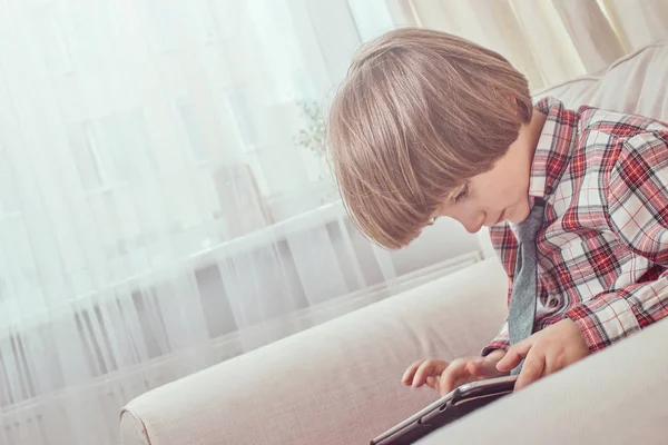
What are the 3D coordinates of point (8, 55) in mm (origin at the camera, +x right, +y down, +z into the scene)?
(-721, -371, 1862)

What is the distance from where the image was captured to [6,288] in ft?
6.13

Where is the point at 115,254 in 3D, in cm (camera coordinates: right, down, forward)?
(-49, 7, 187)

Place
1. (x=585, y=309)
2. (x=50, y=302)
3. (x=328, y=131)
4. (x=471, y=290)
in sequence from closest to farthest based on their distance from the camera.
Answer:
(x=585, y=309) < (x=328, y=131) < (x=471, y=290) < (x=50, y=302)

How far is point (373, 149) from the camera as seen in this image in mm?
1056

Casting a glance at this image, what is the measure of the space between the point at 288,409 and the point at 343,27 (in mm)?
1131

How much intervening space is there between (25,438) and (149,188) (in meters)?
0.61

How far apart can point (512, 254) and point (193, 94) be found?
913 millimetres

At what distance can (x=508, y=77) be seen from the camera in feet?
3.57

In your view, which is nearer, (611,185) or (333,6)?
(611,185)

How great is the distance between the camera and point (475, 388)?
2.63 feet

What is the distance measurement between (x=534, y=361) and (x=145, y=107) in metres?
1.26

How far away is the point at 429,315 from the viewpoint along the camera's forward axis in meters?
1.29

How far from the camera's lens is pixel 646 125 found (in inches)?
40.2

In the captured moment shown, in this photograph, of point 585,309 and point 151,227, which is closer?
point 585,309

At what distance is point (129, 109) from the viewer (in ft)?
6.23

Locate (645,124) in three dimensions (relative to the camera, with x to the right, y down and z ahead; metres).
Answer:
(0.38, -0.12, 1.02)

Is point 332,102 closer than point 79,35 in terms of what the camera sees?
Yes

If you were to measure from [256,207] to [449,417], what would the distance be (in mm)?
1173

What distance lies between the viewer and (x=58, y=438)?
1.85 meters

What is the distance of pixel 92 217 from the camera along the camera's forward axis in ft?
6.14

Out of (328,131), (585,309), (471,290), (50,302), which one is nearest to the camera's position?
(585,309)

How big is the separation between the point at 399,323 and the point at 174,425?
15.1 inches
